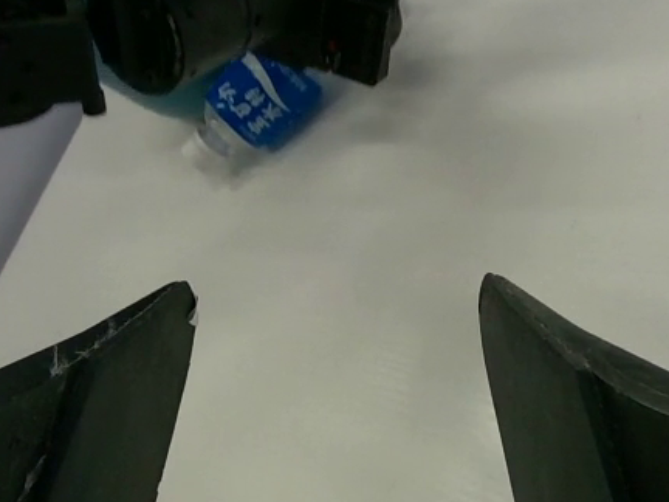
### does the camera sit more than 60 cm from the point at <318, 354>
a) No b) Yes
a

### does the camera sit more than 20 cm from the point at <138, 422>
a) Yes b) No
b

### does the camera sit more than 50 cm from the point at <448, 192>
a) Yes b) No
b

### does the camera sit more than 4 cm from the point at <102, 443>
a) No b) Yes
b

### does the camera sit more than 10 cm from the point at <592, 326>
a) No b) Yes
b

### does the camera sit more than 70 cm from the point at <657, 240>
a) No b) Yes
a

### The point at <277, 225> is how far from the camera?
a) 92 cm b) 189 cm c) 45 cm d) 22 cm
c

